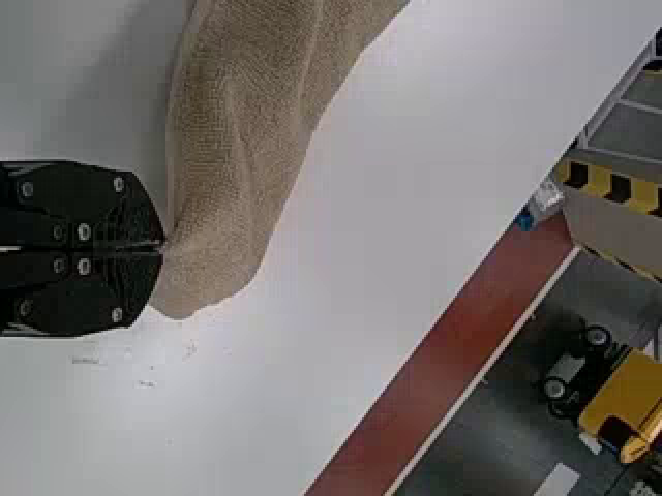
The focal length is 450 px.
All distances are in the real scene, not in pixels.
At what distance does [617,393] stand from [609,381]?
0.101 m

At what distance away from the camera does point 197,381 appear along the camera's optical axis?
326 millimetres

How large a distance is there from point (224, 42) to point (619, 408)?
3.944 m

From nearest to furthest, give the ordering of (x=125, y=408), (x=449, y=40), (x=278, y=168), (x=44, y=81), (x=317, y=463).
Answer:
(x=44, y=81) < (x=278, y=168) < (x=125, y=408) < (x=449, y=40) < (x=317, y=463)

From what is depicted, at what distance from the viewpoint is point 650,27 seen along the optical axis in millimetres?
503

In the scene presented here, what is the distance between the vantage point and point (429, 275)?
1.475 feet

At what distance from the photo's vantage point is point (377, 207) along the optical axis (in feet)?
1.189

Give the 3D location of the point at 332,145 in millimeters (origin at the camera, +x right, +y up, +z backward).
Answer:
(0, 70, -308)

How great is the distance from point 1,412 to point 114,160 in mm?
160

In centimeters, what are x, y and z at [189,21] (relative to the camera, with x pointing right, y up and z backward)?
(-7.1, 11.3, -21.9)

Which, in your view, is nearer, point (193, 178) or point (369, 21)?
point (193, 178)

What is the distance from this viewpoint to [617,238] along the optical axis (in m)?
2.321

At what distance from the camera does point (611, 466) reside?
25.470 ft

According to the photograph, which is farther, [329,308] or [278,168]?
[329,308]

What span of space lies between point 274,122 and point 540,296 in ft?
9.686

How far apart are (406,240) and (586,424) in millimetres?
3737

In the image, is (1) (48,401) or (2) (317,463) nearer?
(1) (48,401)

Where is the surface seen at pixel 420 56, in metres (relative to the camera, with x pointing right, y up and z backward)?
(0.064, 0.137, -0.321)

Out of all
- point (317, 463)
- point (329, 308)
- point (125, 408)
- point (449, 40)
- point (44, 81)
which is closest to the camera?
point (44, 81)

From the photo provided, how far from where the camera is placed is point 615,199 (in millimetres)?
2012

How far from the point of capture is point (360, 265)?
0.382m

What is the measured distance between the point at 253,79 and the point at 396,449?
2648 millimetres

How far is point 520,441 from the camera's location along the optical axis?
4.011 m
